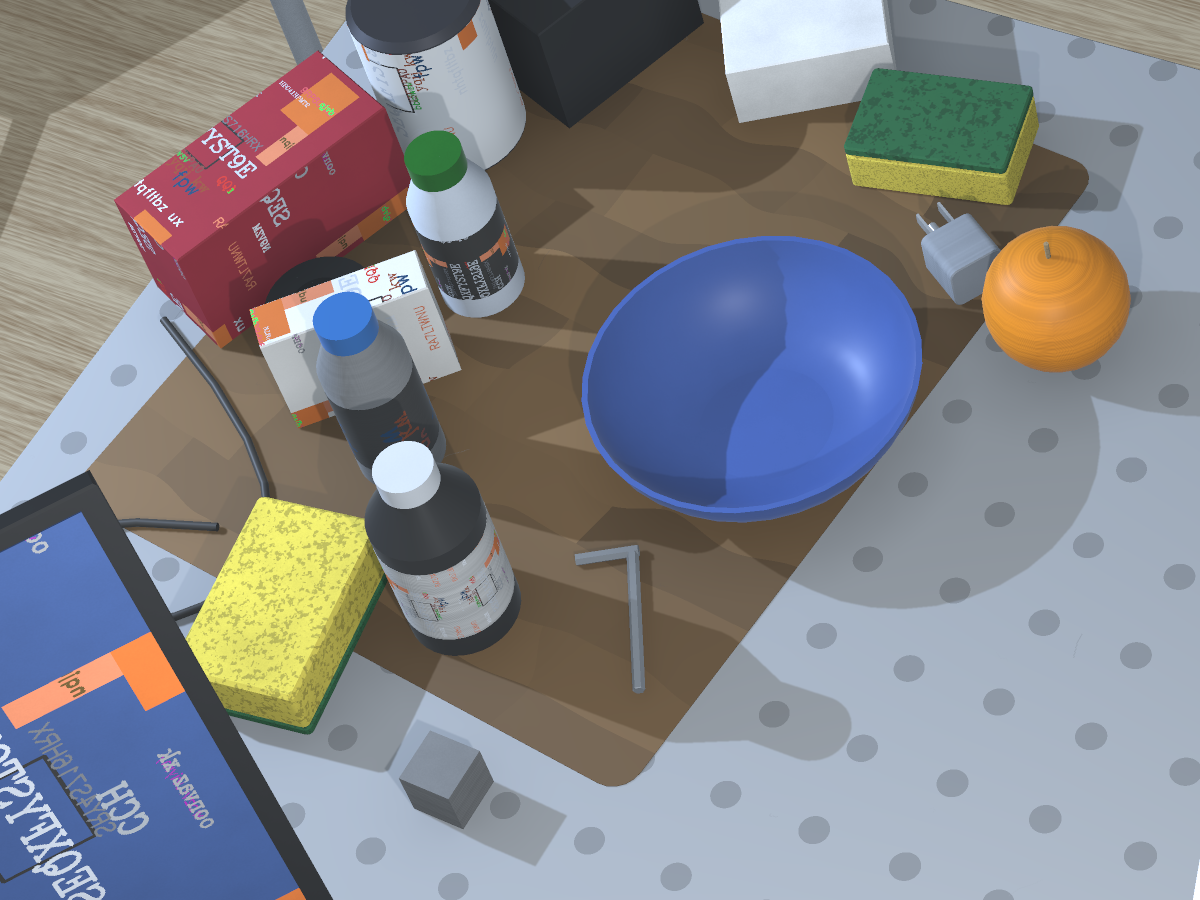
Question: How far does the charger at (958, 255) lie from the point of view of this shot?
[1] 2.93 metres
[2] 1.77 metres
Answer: 2

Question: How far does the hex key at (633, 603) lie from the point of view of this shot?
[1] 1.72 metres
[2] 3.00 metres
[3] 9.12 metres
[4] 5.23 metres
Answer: 1

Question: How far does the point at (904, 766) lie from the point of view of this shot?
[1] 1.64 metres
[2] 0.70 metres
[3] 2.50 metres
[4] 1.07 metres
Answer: 1

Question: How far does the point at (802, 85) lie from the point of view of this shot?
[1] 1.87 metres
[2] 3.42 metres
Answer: 1

